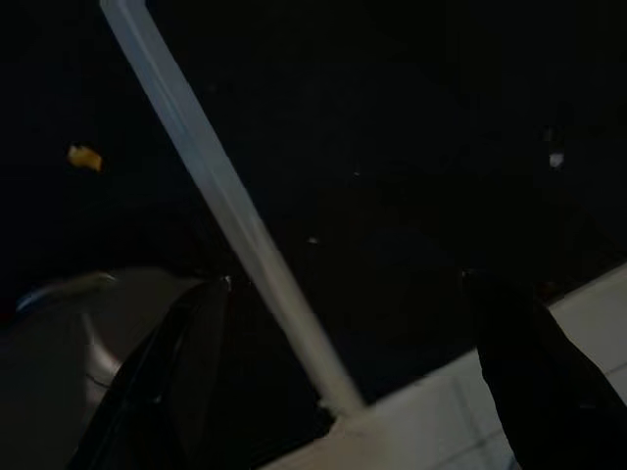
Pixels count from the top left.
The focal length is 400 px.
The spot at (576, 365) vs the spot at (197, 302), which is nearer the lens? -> the spot at (576, 365)
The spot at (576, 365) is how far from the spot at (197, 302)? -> 77 mm
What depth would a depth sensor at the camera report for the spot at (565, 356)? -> 73 mm
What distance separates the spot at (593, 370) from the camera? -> 70 mm
